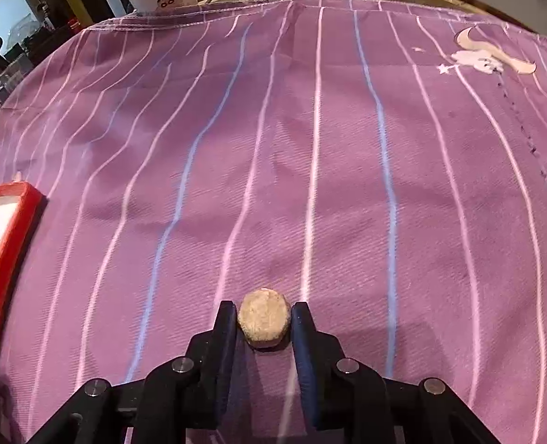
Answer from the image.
From where this photo was taken, how far away is the point at [343, 86]?
approximately 20.2 cm
How far from the camera would you say the point at [115, 31] is?
approximately 31.2 cm
What is the Euclidean distance between the point at [115, 31] and the point at [343, 341]?
approximately 47.0 cm
I need to know which is nearer the camera, the point at [323, 388] or the point at [69, 359].
the point at [323, 388]
I'd like the distance from the camera to the point at [343, 341].
approximately 12.0 cm
